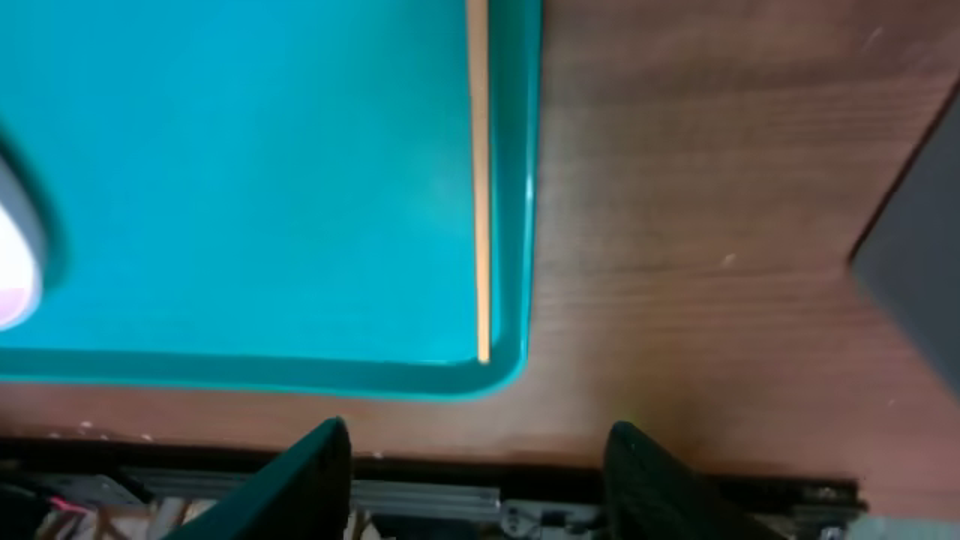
finger-to-single chopstick seen at 477,180 gap (centimeters) = 11.5
